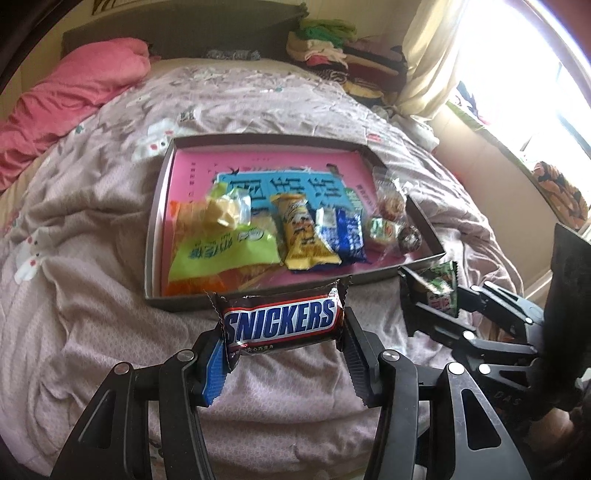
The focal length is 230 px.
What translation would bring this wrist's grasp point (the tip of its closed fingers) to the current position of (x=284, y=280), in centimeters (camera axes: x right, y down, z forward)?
(-0.5, -1.3, 5.2)

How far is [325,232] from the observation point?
0.674 ft

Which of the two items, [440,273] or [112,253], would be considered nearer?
[440,273]

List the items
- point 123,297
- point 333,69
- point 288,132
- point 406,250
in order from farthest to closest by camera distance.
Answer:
1. point 333,69
2. point 288,132
3. point 406,250
4. point 123,297

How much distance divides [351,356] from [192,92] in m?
0.651

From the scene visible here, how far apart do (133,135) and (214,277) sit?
0.308 meters

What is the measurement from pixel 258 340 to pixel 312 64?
177.0cm

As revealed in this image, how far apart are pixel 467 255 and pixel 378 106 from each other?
1.555 meters

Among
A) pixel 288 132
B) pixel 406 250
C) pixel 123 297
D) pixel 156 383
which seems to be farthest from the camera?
pixel 288 132

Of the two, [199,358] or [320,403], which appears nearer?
[199,358]

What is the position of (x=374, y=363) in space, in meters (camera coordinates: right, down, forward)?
(0.031, 0.041, 0.074)

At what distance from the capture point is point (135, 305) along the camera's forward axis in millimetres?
130

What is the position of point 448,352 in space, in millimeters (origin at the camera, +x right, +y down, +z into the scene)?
(168, 107, 184)

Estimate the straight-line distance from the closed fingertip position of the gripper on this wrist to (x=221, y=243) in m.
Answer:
0.074

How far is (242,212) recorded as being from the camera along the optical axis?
0.580 feet

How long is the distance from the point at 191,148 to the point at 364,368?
308 millimetres

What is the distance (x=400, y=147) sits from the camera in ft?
1.579

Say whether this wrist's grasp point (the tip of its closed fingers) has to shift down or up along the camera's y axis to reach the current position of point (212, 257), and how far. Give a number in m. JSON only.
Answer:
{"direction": "up", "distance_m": 0.031}

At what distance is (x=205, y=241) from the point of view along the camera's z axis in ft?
0.544

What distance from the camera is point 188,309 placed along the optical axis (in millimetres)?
148

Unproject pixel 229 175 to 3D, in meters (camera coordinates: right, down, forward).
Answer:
(-0.076, -0.094, 0.260)

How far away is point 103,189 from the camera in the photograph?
17.1 centimetres

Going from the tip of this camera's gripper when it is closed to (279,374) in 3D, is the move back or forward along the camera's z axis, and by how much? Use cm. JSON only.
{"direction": "forward", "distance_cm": 2.1}

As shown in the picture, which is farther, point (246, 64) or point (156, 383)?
point (246, 64)

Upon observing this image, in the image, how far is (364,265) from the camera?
21.1 cm

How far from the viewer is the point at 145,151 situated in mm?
248

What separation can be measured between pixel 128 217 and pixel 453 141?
193.1 centimetres
